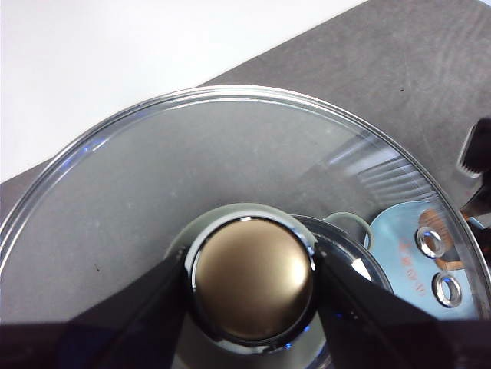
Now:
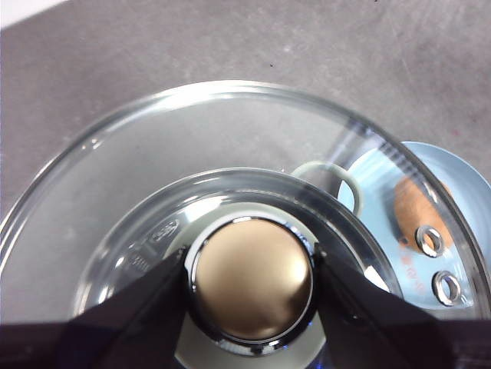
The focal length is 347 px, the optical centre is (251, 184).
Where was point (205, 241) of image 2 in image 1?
moved
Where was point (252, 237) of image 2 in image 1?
moved
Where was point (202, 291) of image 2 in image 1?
moved
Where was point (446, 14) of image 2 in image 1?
[461, 98]
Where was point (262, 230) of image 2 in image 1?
moved
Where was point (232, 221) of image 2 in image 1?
moved
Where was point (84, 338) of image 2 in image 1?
on the gripper
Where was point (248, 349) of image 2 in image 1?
moved
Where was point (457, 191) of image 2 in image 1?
hidden
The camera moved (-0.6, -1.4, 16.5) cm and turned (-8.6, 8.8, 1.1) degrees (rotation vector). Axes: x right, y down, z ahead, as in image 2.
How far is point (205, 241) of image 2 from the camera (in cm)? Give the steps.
Same point in image 1: it moved, so can't triangulate
Depth by eye ≈ 11.0 cm
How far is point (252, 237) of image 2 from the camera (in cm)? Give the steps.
Same point in image 1: it moved, so can't triangulate
Depth by eye ≈ 11.0 cm
